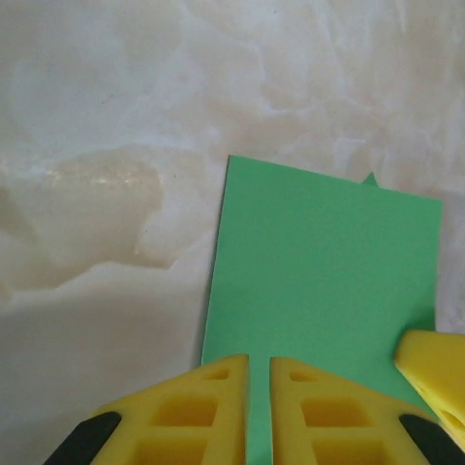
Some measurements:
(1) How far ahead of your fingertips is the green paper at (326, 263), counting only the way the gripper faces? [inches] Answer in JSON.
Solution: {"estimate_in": 1.6}
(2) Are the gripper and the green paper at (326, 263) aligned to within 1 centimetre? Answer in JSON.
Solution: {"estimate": false}
